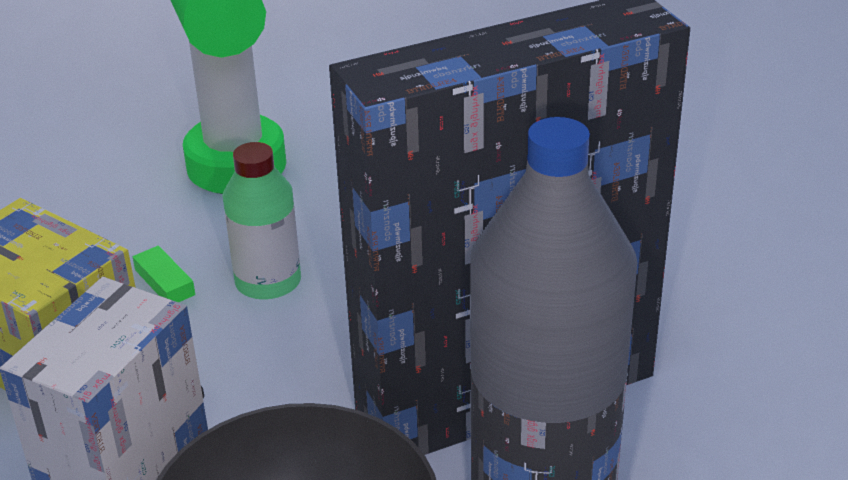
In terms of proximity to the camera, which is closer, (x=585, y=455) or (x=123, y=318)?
(x=585, y=455)

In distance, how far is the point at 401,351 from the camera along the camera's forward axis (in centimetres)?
84.4

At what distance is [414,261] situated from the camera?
807mm

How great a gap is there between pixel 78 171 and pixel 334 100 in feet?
1.63

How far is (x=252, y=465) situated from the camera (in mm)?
859

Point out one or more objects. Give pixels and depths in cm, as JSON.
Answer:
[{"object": "block", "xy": [163, 274], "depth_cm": 105.4}]

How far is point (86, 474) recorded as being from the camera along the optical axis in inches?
30.33

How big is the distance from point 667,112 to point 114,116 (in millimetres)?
636

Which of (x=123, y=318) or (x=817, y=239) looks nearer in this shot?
(x=123, y=318)

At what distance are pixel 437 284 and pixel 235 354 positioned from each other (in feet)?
0.77

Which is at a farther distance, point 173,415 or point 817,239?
point 817,239

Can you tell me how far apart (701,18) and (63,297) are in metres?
0.79

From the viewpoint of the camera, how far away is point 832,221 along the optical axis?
1.11 metres

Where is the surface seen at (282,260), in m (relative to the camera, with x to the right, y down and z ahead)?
(-0.110, 0.016, 1.032)

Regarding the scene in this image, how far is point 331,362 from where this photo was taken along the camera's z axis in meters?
0.99

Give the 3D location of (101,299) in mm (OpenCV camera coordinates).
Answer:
(-193, 36, 796)

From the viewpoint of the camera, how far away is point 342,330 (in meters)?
1.02

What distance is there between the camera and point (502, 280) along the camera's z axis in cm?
67.6
